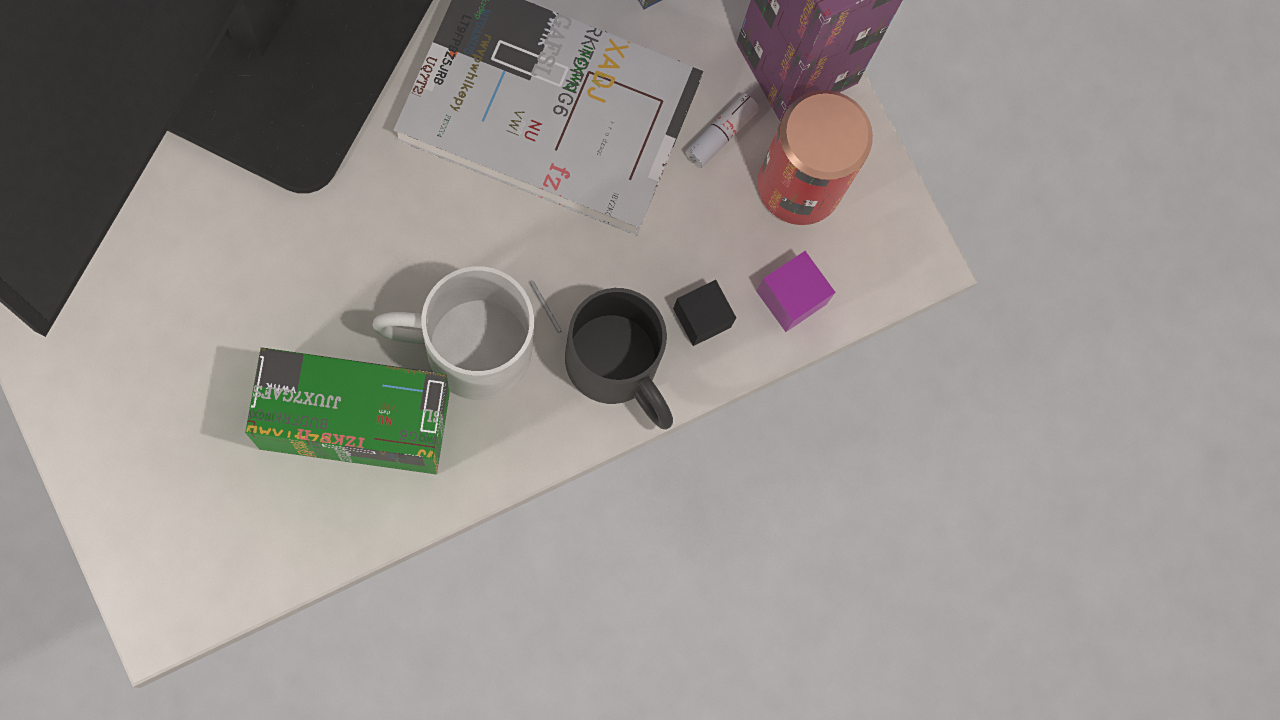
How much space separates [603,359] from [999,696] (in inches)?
36.99

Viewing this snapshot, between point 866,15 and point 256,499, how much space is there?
552mm

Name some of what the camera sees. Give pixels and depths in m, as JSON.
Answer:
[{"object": "box", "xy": [348, 410], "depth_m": 1.229}, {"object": "cube", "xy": [704, 312], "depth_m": 1.306}]

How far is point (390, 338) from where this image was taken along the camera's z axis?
128.6cm

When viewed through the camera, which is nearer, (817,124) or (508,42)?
(817,124)

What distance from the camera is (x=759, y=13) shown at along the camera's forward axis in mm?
1300

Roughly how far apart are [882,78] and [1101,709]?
2.630ft

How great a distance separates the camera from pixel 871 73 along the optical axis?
2.203 metres

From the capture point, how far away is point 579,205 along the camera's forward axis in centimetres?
133.6

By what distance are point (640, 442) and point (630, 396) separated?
0.037m

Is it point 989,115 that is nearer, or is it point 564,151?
point 564,151

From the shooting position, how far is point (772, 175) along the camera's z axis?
4.265ft

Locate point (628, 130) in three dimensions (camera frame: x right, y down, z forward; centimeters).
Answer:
(-0.9, -17.3, 134.1)

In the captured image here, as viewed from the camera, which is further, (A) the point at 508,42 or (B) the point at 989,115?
(B) the point at 989,115

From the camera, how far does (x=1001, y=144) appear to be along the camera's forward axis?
7.204 ft

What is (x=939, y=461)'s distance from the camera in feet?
6.912

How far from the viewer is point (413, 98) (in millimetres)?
1334

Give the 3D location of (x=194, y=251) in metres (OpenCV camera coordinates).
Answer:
(-0.331, -0.081, 1.320)
